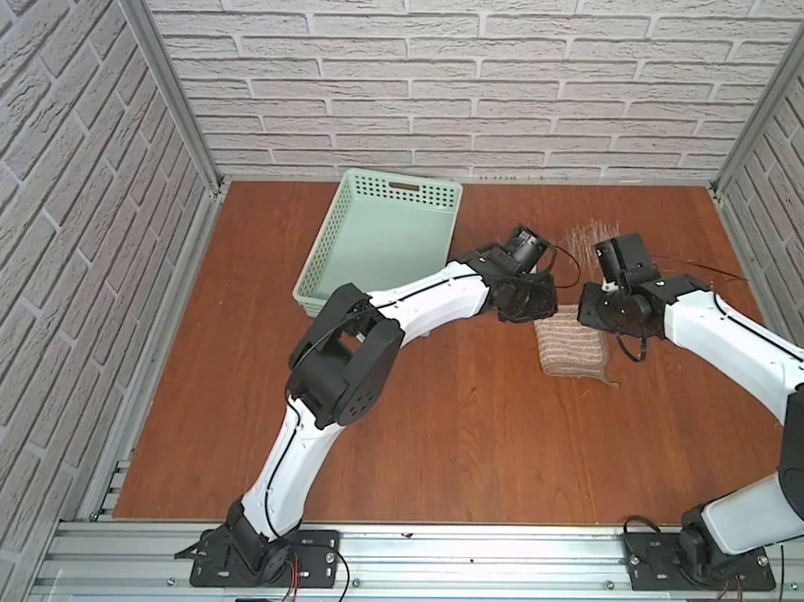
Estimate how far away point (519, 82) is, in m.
1.070
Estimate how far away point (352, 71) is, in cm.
105.2
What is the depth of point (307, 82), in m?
1.072
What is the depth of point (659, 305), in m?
0.630
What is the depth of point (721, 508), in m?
0.632
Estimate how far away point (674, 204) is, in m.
1.215
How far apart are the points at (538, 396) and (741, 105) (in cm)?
73.4
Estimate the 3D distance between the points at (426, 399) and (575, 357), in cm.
27.0
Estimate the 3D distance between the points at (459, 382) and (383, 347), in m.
0.423
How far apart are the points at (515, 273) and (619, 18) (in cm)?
53.5
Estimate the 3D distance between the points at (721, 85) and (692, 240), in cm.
31.9
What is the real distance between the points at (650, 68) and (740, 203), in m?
0.403
